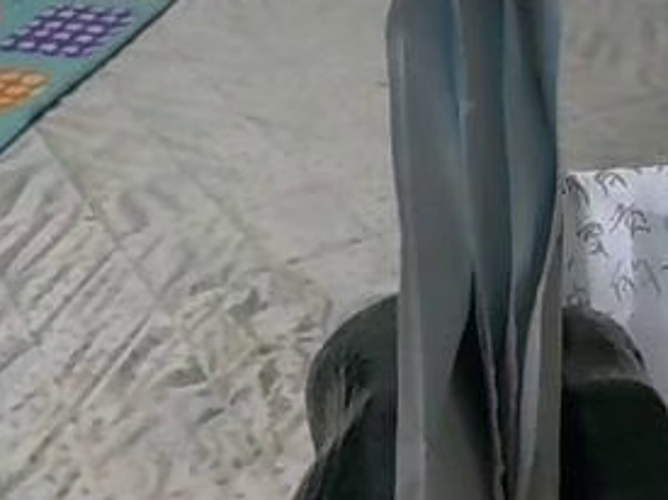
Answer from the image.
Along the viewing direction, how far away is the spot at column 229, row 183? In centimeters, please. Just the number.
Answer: 90.9
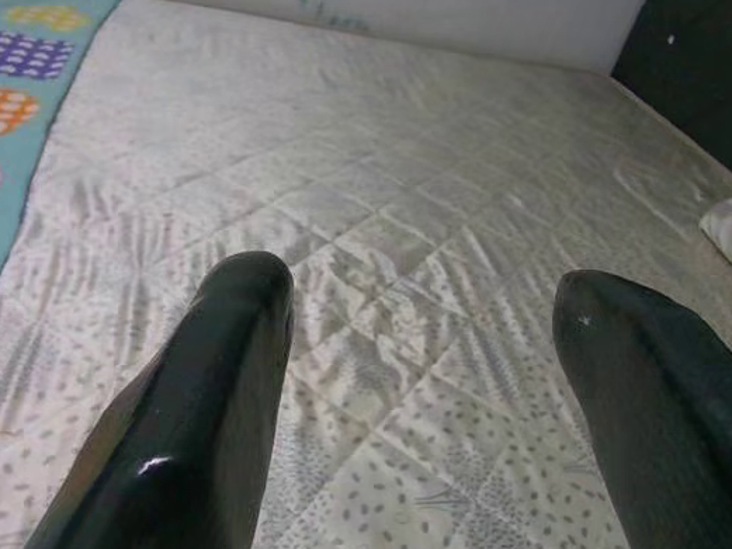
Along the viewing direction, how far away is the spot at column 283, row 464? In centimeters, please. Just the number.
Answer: 45.2
